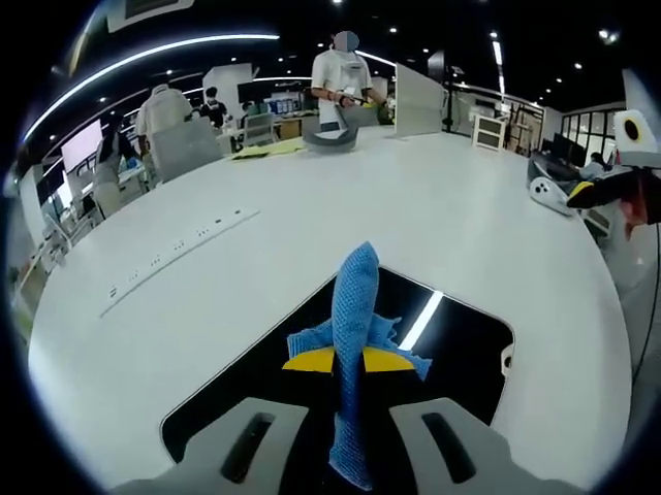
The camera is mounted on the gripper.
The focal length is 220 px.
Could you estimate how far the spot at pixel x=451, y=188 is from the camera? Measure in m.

0.361 m from the camera.

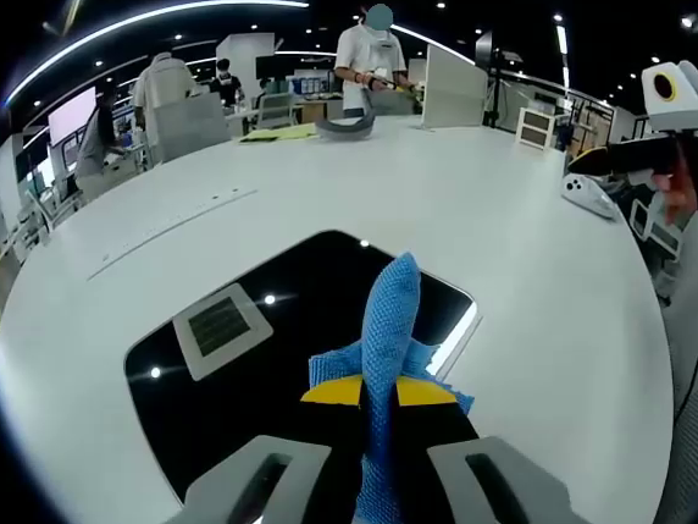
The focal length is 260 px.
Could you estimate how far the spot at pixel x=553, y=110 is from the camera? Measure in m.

3.828 m from the camera.

